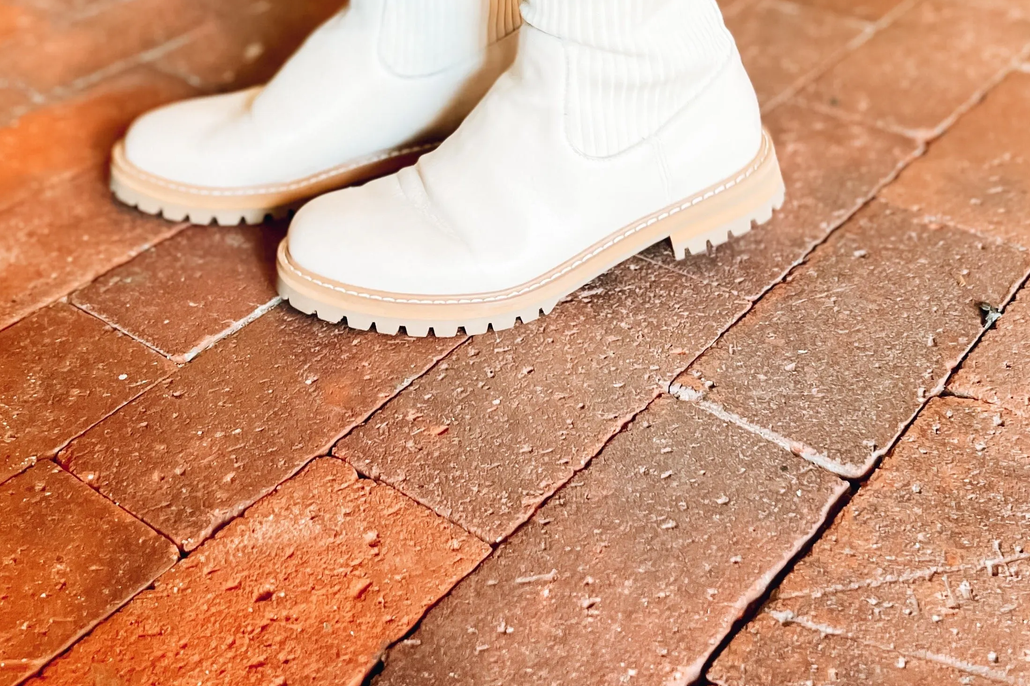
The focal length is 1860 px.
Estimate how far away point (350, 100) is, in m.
0.957
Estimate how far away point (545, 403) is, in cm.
83.5
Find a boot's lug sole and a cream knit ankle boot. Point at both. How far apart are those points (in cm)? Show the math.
Boot's lug sole: pixel (559, 284), depth ≈ 87.7 cm
Cream knit ankle boot: pixel (559, 155), depth ≈ 86.6 cm
Offset across the image ≈ 6.1 cm
Depth offset = 87.7 - 86.6 = 1.1 cm
Total distance = √(offset across the image² + depth offset²) = √(6.1² + 1.1²) = 6.2 cm
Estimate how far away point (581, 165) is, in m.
0.870
